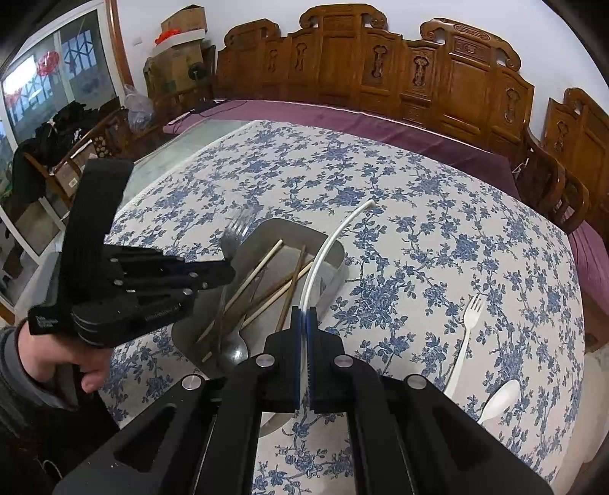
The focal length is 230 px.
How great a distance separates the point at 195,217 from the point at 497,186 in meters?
0.972

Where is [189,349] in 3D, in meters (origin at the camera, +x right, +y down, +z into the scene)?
(-0.136, 0.111, 0.243)

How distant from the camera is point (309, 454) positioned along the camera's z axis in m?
0.180

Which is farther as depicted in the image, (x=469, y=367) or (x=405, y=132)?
(x=405, y=132)

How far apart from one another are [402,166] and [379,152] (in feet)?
0.252

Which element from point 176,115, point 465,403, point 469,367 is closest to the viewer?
point 465,403

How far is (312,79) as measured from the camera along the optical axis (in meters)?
1.087

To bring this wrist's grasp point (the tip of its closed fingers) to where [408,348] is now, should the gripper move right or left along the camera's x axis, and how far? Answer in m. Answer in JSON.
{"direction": "right", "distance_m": 0.124}

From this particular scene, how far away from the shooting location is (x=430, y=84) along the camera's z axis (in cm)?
77.9

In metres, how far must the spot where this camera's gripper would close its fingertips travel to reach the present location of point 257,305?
0.175

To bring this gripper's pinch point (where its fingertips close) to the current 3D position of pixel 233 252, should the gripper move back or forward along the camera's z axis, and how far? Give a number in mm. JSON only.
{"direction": "forward", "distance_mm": 82}

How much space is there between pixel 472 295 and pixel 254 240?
12.72 inches

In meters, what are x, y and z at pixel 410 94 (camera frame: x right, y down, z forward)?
(0.531, -0.805, 0.867)

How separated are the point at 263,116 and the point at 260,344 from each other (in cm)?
118.3

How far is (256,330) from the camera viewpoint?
273mm

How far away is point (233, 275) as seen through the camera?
0.723 ft

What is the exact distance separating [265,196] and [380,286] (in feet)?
0.883

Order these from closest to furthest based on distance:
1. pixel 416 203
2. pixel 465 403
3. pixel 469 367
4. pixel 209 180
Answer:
pixel 465 403, pixel 469 367, pixel 416 203, pixel 209 180

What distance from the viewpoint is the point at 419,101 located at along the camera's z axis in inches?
33.82

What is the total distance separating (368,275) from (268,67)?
5.161ft

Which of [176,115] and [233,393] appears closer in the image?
[233,393]

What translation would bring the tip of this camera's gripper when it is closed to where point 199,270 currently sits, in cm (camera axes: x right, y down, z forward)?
(-8.9, -2.5, 5.6)

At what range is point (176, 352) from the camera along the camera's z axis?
0.256m

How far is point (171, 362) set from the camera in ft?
0.811

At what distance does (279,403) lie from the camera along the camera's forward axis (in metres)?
0.067

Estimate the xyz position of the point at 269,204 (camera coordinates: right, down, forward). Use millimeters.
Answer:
(-61, -96, 419)

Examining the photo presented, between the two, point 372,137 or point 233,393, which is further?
point 372,137
